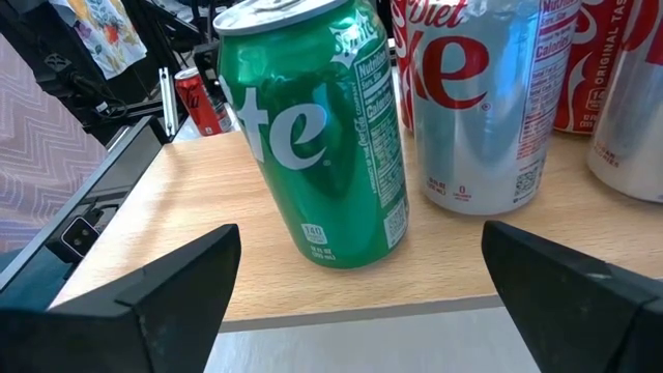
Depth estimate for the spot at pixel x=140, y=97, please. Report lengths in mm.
3157

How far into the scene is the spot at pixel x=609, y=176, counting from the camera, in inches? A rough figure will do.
7

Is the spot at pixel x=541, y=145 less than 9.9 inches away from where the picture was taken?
yes

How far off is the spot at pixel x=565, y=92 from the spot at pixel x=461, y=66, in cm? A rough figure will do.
11

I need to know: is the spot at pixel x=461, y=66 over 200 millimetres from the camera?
no

